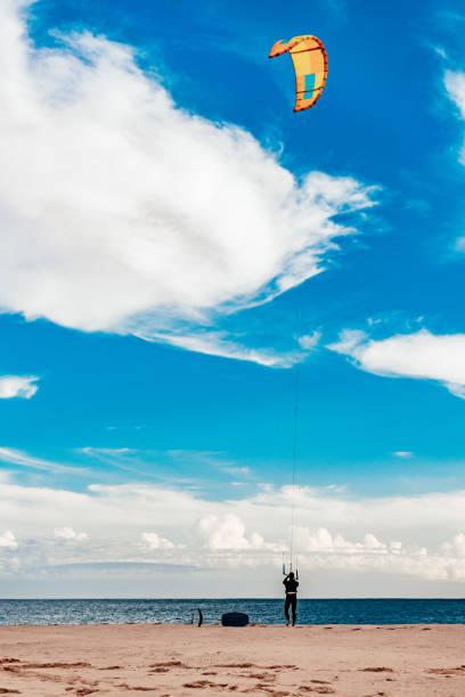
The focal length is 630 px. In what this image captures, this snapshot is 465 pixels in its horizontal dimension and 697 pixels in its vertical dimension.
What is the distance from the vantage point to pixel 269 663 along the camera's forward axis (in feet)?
46.3

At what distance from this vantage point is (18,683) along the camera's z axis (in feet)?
35.6

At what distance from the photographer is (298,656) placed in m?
15.3

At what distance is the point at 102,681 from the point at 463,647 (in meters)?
10.9

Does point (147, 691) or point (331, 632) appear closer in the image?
point (147, 691)

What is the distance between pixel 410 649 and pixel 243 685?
793cm

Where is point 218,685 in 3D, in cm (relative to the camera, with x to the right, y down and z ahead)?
(-25, 599, 1124)

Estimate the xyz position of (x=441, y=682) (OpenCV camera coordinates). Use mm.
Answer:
(3816, 6104, 11539)

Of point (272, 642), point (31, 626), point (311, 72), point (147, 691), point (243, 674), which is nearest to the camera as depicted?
point (147, 691)

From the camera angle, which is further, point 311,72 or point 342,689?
point 311,72

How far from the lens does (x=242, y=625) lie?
85.8ft

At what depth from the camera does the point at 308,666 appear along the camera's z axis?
1350 centimetres

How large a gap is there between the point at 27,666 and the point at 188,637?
29.0ft

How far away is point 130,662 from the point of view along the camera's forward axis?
1474 centimetres

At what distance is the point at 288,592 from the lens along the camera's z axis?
84.1 ft

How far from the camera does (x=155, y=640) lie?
67.4 ft

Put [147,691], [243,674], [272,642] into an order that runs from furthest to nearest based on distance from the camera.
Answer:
[272,642]
[243,674]
[147,691]

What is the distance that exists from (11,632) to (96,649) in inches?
333

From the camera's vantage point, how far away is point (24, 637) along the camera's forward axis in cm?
2256

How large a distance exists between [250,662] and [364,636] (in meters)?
8.27

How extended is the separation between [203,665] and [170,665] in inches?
29.4

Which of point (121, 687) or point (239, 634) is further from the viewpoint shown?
point (239, 634)

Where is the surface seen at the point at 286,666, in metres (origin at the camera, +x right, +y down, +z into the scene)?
(1.15, 6.77, 13.45)
